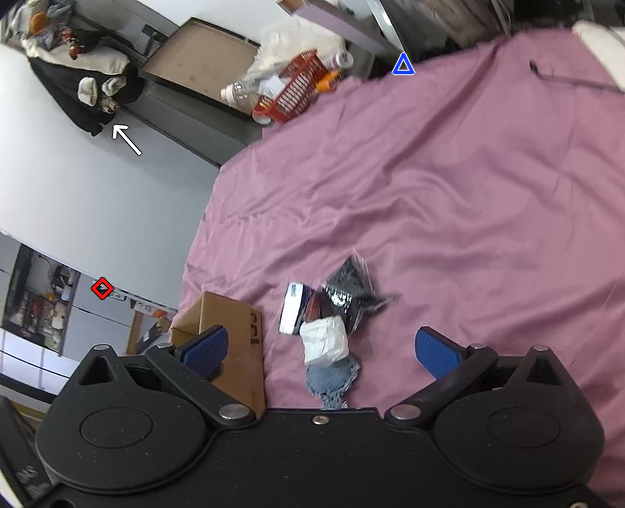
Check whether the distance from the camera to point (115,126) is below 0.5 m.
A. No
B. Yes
A.
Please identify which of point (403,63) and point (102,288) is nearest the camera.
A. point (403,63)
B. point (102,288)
A.
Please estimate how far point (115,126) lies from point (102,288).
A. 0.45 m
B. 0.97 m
B.
